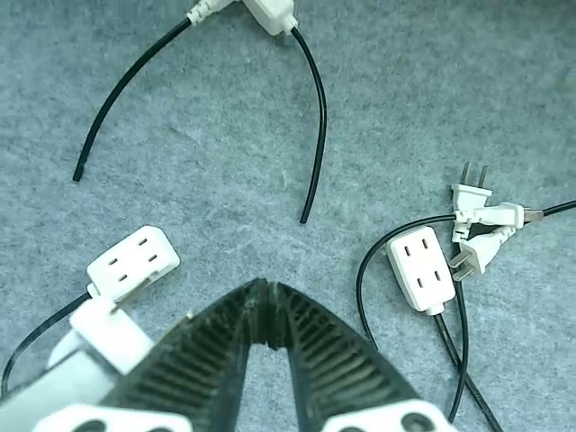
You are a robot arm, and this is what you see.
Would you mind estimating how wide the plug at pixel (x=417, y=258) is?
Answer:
About 32 millimetres, judging by the image.
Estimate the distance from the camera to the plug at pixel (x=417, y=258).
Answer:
254 millimetres from the camera.
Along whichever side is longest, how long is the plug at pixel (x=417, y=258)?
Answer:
My estimate is 59 millimetres.
